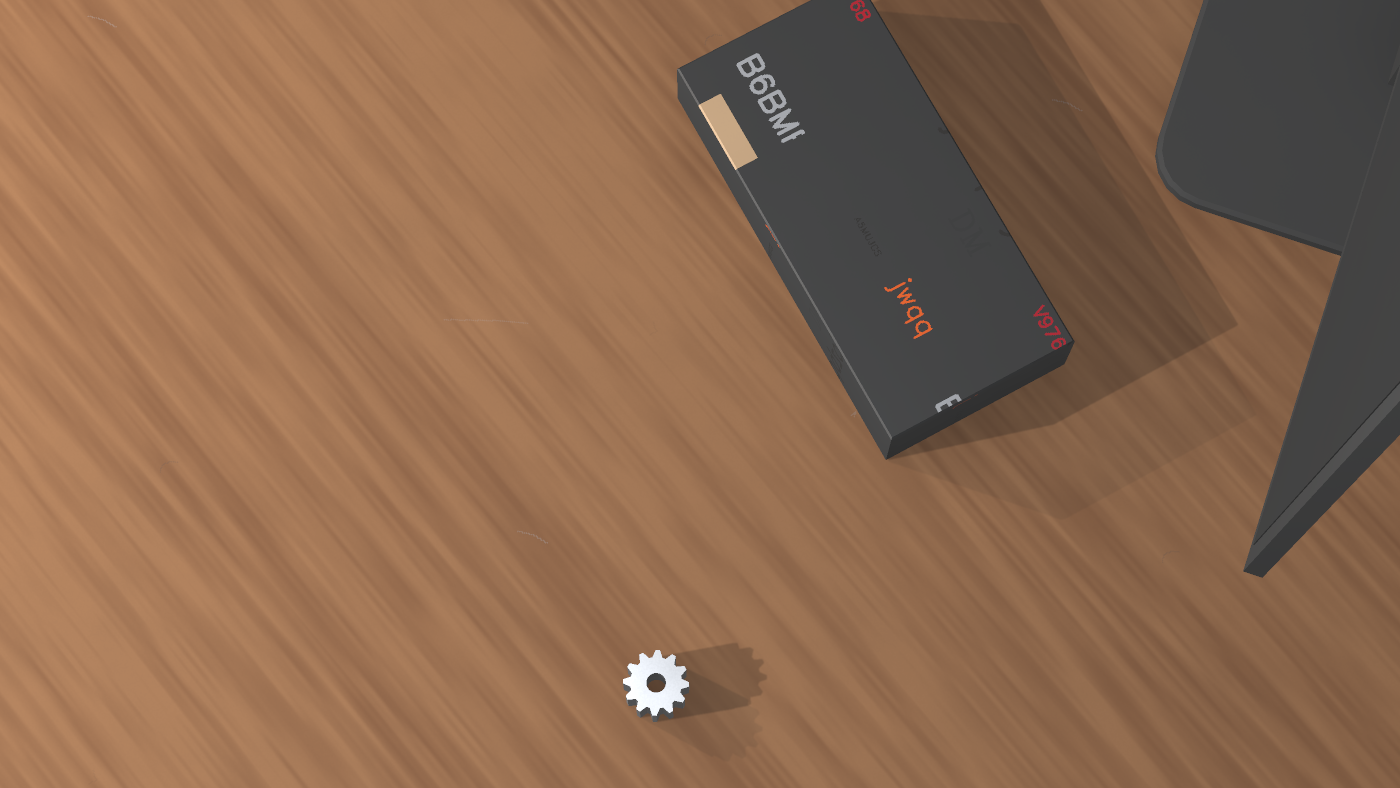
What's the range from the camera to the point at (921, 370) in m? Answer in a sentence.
The image puts the point at (921, 370) at a depth of 1.33 m.

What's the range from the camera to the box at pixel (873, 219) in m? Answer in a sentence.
The image puts the box at pixel (873, 219) at a depth of 1.35 m.

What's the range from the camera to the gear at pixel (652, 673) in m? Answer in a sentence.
The image puts the gear at pixel (652, 673) at a depth of 1.32 m.

